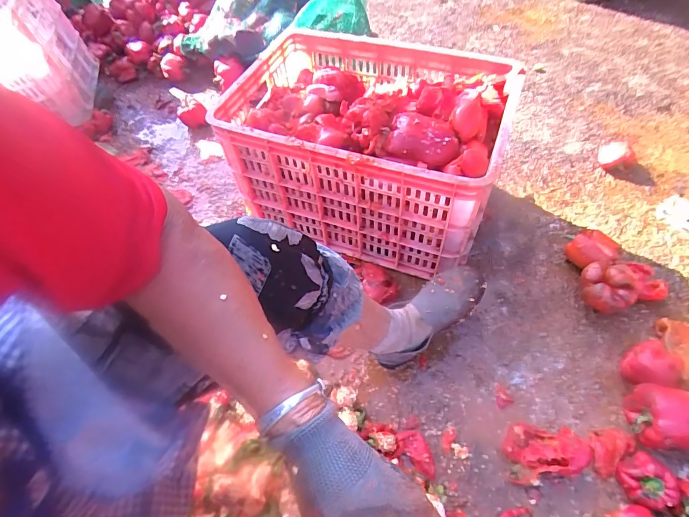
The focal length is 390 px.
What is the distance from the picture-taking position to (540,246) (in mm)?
872

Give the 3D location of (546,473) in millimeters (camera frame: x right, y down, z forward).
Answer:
(316, 336, 616)

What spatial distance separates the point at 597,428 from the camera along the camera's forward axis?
0.653 meters

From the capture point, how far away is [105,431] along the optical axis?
1.081 feet

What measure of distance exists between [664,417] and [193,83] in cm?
146.0

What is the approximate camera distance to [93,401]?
325mm

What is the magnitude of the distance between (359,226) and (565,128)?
0.704 metres

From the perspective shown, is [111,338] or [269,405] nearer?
[269,405]

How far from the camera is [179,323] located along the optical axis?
0.906 feet

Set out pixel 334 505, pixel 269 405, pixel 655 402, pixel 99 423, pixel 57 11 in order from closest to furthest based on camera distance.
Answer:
pixel 334 505
pixel 269 405
pixel 99 423
pixel 655 402
pixel 57 11

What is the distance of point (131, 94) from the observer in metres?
1.334

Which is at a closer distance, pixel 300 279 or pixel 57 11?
pixel 300 279

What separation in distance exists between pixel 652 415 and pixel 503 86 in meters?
0.596

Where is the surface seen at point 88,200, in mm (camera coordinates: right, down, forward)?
(-140, -32, 216)

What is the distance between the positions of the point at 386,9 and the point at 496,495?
1.655 metres

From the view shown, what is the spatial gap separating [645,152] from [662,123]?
5.40 inches

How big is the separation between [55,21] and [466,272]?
57.84 inches

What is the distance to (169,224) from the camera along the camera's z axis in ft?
0.950

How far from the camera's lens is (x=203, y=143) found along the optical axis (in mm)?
1167

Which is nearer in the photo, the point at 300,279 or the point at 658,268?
the point at 300,279

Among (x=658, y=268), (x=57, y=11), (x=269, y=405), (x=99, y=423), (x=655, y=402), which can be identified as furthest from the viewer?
(x=57, y=11)

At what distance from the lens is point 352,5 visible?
50.88 inches

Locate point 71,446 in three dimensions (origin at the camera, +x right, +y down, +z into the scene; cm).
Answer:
(-22.6, 15.6, 32.6)
